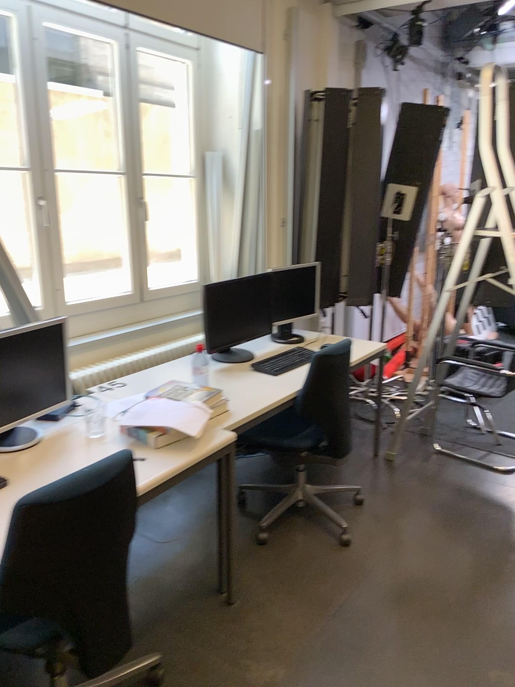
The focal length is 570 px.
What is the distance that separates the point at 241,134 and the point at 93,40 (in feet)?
3.37

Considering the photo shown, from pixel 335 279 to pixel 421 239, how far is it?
87cm

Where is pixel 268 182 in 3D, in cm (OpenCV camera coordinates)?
(8, -99, 367)

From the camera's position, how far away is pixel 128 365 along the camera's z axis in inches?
128

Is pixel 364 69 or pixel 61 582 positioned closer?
pixel 61 582

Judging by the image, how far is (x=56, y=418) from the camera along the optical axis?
2.17m

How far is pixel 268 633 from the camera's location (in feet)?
7.00

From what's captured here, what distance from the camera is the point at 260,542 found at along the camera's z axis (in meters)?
2.67

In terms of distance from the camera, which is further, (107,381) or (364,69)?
(364,69)

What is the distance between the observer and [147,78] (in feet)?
12.6

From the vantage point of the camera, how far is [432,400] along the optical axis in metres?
3.76

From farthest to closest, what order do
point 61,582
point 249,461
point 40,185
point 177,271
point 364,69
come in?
point 364,69 > point 177,271 > point 249,461 > point 40,185 > point 61,582

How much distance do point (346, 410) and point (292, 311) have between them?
926mm

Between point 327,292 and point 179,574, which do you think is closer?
point 179,574

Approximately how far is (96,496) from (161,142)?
126 inches

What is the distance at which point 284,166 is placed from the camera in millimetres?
3707

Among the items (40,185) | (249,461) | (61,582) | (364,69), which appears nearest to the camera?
(61,582)

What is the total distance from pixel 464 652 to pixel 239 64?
338 centimetres

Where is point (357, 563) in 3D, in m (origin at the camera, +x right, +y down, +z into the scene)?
(0.45, 1.01, 2.54)

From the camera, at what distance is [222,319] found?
2996 mm

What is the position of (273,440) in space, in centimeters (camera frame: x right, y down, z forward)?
(8, 51, 280)

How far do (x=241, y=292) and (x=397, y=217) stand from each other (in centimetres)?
155

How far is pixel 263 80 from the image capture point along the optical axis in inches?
137
